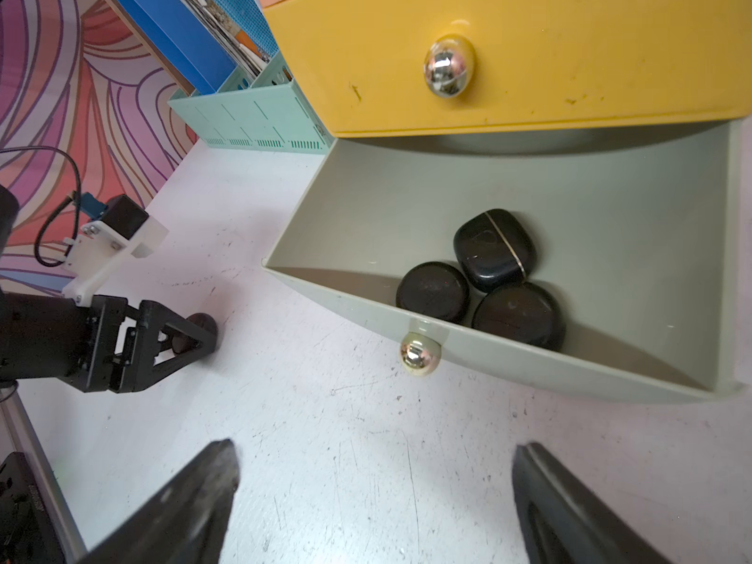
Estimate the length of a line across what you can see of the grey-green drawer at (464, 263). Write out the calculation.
Actual size ≈ 21.9 cm
Endpoints: (265, 266), (734, 261)
Apparent size = sqrt((734 - 265)^2 + (266 - 261)^2) = 469 px
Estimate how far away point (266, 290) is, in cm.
34.0
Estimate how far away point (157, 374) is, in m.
0.273
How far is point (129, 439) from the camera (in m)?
0.319
